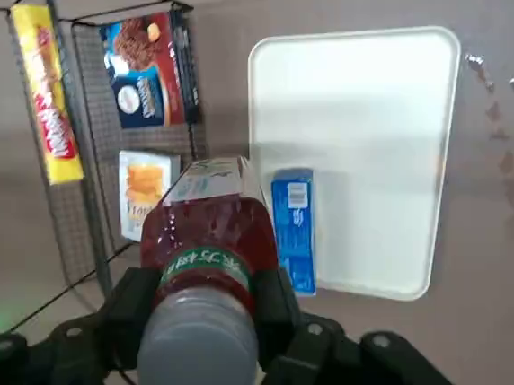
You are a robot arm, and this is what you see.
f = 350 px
gripper aperture needed for the yellow-and-red packet, in cm? Round it.
=> 3
Longest visible extent of the yellow-and-red packet, in cm? Round it.
=> 20
Tell me which of the yellow-and-red packet and the bottle sits nearer to the lens.
=> bottle
